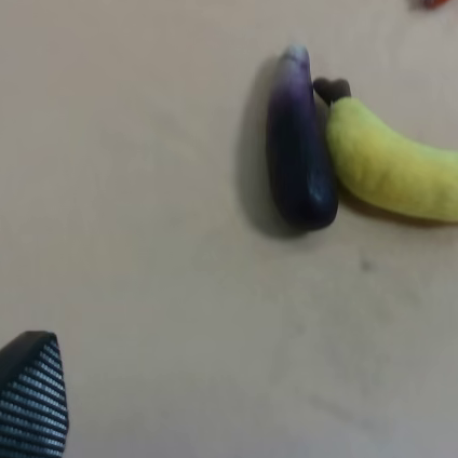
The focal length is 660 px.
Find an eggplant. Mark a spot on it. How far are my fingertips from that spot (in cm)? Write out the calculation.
Where the fingertips would meet: at (278, 371), depth ≈ 12.0 cm
Eggplant: at (299, 162), depth ≈ 42.3 cm
Forward = object depth − fingertip depth = 42.3 − 12.0 = 30.3 cm
Right of the fingertips ≈ 2.3 cm
Down from the fingertips ≈ -6.4 cm
Straight-line distance = √(forward² + right² + down²) = √(30.3² + 2.3² + (-6.4)²) = 31.1 cm
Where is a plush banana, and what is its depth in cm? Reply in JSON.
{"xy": [398, 174], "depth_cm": 42.3}
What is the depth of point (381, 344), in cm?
41.3
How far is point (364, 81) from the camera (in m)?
0.511
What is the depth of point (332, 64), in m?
0.515
